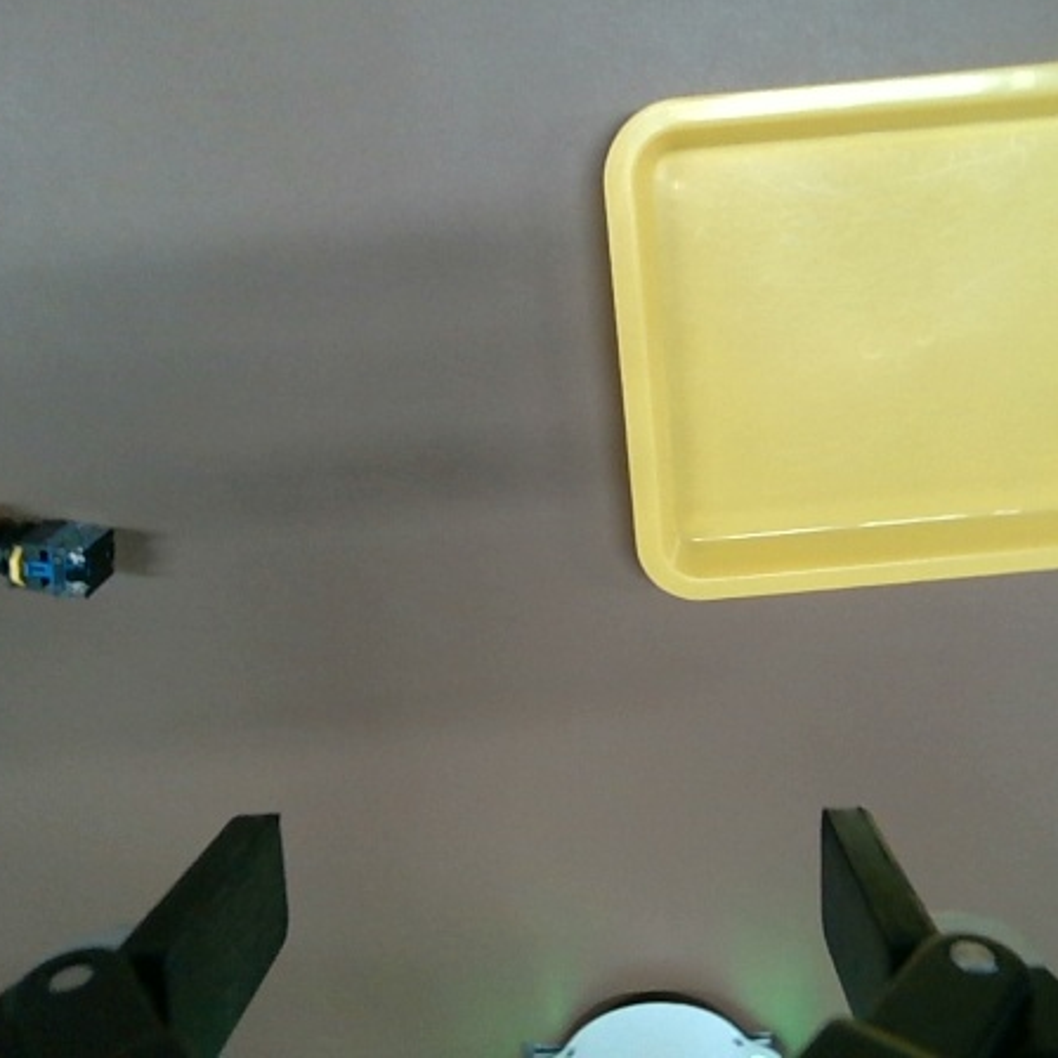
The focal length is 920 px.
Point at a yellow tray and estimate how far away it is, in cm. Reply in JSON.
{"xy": [943, 319], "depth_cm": 48.9}
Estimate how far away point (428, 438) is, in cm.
50.8
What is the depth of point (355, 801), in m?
0.599
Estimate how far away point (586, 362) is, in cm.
49.3
